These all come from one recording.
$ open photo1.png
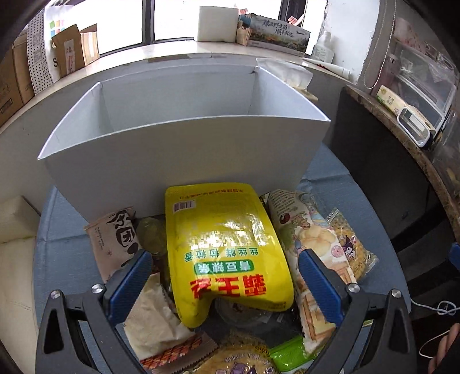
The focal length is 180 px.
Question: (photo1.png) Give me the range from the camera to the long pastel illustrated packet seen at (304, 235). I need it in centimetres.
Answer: 14.2 centimeters

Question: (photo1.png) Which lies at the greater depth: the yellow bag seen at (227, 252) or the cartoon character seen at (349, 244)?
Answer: the cartoon character

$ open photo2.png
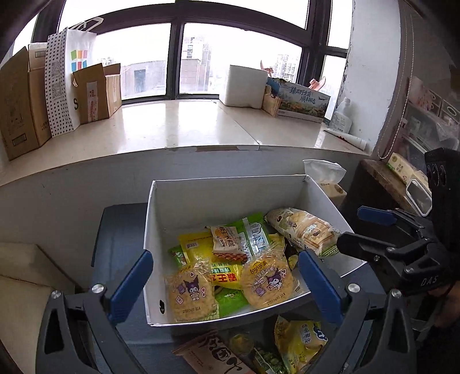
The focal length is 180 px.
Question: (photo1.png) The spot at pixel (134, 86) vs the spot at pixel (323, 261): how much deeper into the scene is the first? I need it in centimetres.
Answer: 10.8 centimeters

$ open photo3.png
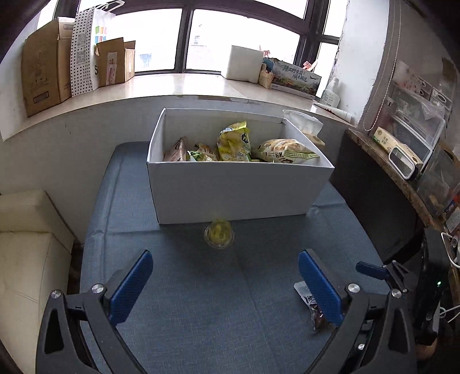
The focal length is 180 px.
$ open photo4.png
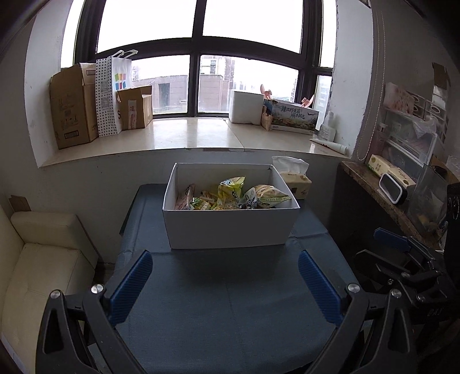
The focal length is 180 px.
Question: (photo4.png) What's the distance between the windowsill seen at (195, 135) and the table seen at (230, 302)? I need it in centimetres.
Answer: 59.7 centimeters

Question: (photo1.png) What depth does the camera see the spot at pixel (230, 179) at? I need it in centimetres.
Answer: 18.0 centimeters

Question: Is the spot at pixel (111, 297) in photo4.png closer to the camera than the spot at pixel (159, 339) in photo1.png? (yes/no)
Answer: yes

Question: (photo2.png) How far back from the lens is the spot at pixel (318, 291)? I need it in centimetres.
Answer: 7.8 centimeters

